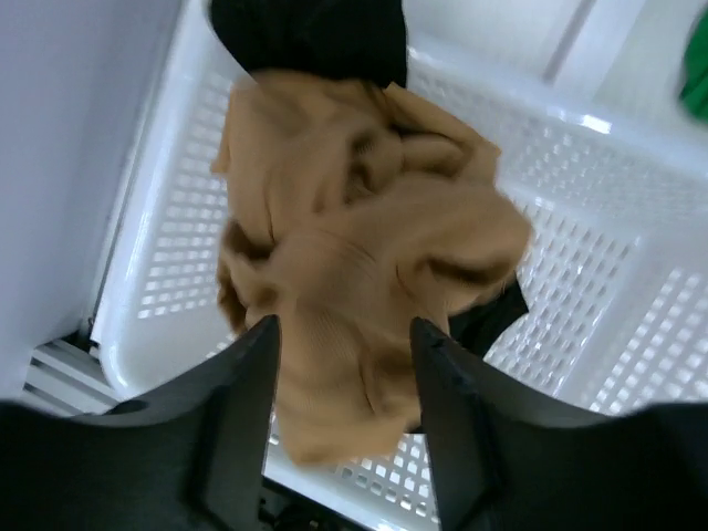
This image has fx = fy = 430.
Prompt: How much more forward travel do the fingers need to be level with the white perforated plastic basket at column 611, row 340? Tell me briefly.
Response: 8.0 centimeters or so.

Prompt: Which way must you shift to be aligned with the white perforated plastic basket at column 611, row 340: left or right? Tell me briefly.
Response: Right, judging by the image.

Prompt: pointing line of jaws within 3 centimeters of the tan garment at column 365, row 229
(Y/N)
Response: Y

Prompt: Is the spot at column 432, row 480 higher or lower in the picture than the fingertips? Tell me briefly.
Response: In the picture, the spot at column 432, row 480 appears lower than the fingertips.

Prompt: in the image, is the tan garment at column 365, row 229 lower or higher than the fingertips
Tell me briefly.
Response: In the image, the tan garment at column 365, row 229 appears higher than the fingertips.

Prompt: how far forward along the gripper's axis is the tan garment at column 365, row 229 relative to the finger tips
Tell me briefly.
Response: Close to 6.0 centimeters.

